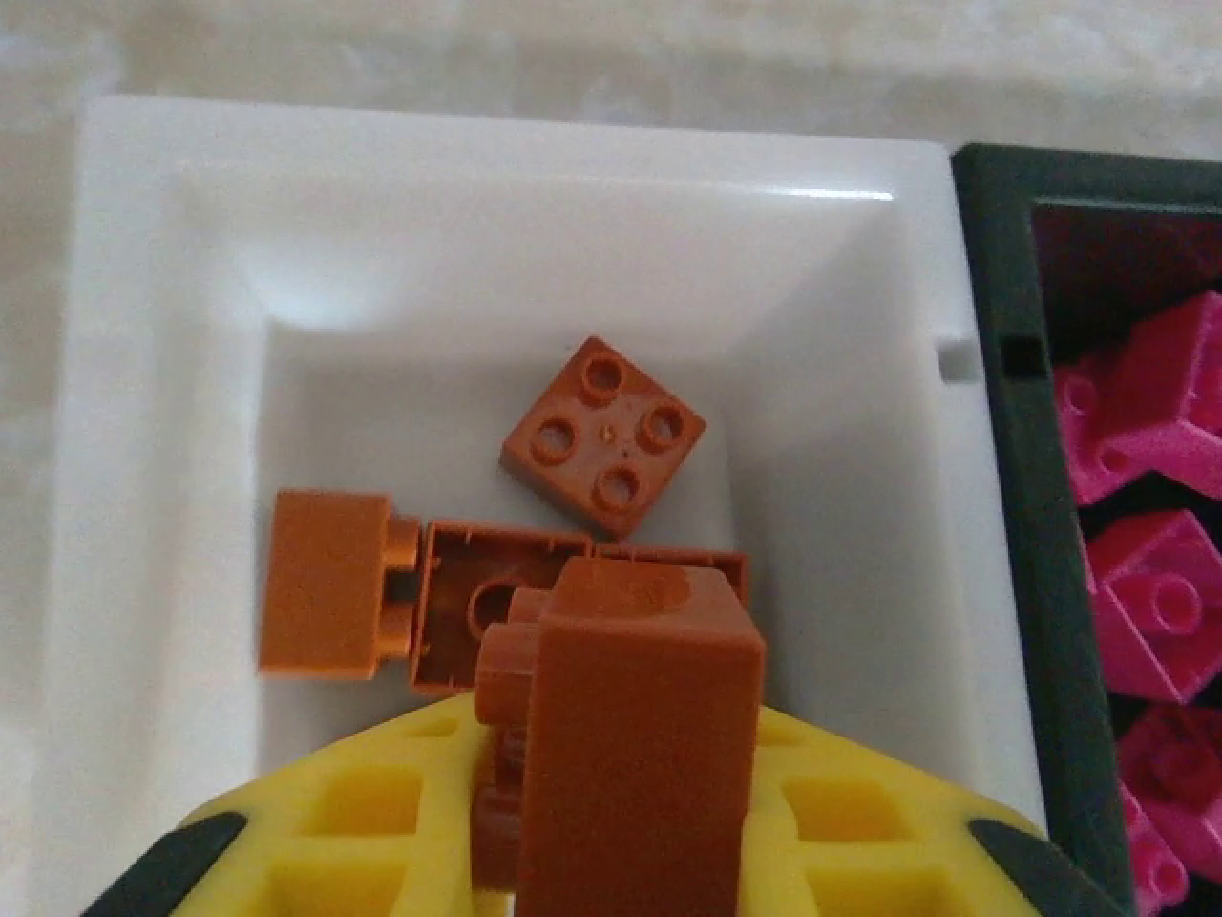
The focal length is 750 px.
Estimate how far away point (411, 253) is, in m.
0.12
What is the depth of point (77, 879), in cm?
7.9
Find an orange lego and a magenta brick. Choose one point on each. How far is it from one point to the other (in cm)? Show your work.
Orange lego: at (604, 438), depth ≈ 15.4 cm
Magenta brick: at (1156, 564), depth ≈ 17.2 cm
Offset across the image ≈ 13.1 cm
Depth offset = 17.2 − 15.4 = 1.8 cm
Total distance = √(offset across the image² + depth offset²) = √(13.1² + 1.8²) = 13.2 cm
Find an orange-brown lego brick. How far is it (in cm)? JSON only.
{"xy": [478, 564], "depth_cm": 14.5}
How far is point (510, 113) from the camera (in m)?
0.19
